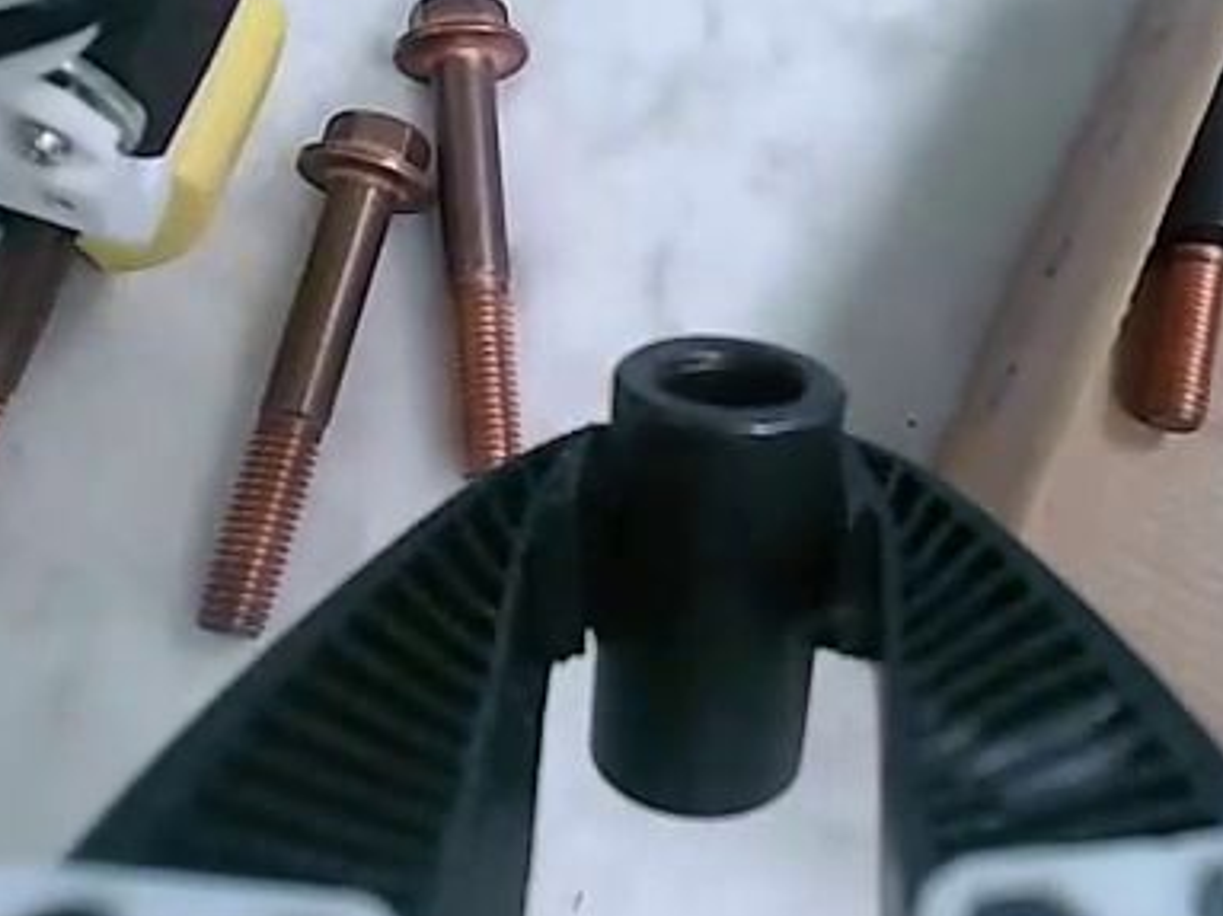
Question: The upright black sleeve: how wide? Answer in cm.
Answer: 2.2 cm.

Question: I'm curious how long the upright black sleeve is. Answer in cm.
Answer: 4.2 cm.

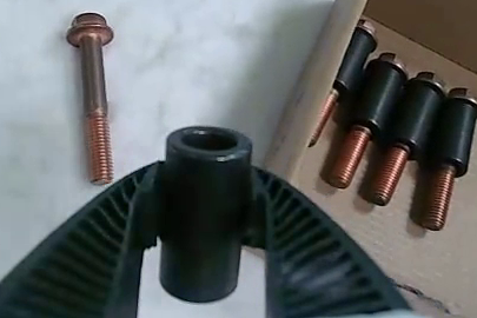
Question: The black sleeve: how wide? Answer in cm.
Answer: 2.0 cm.

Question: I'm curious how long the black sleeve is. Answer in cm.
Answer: 4.2 cm.

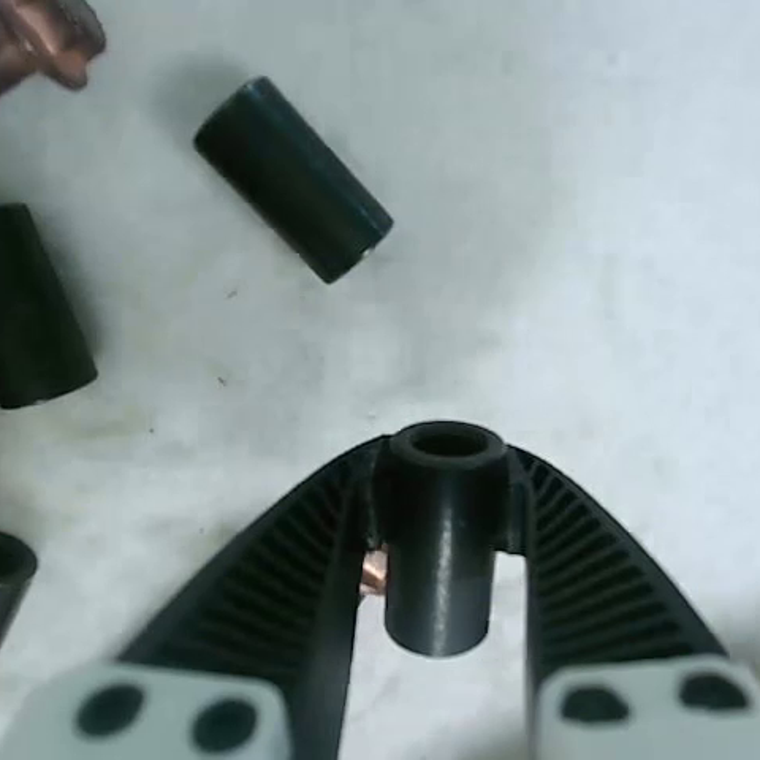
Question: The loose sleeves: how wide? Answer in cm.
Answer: 1.8 cm.

